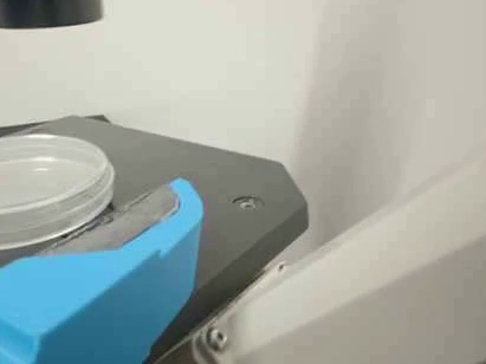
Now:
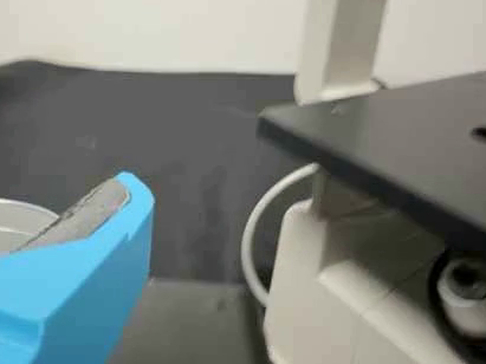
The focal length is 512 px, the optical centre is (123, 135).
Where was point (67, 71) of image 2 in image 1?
out of view
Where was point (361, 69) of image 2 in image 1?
out of view
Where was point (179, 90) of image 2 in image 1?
out of view
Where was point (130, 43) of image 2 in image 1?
out of view
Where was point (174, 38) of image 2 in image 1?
out of view
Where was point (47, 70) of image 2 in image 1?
out of view
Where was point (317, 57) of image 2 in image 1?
out of view
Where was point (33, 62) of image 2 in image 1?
out of view
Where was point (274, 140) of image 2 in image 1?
out of view
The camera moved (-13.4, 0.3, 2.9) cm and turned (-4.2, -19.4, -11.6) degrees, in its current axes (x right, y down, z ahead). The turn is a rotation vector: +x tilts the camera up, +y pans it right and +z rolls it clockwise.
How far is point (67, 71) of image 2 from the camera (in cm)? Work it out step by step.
Match in image 1: out of view, so can't triangulate
Depth by eye ≈ 95.5 cm
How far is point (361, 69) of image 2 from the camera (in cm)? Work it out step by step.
Match in image 1: out of view, so can't triangulate
Depth by eye ≈ 30.2 cm
